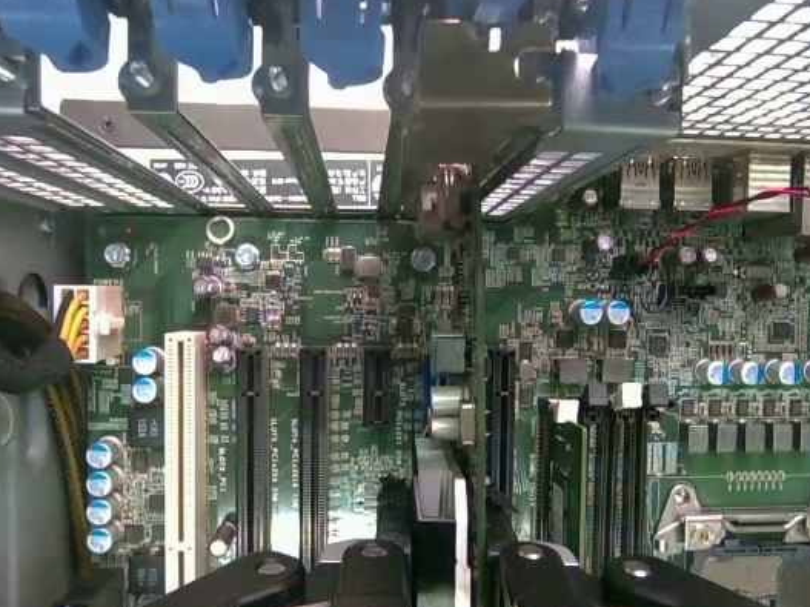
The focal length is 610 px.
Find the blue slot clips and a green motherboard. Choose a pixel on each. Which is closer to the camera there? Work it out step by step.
Blue slot clips: pixel (338, 5), depth ≈ 8.1 cm
Green motherboard: pixel (308, 295), depth ≈ 20.2 cm
Comparison: 8.1 < 20.2
Answer: blue slot clips
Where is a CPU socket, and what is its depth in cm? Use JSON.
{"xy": [760, 532], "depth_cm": 21.4}
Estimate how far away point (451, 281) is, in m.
0.205
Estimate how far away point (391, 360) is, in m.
0.204
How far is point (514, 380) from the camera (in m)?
0.202
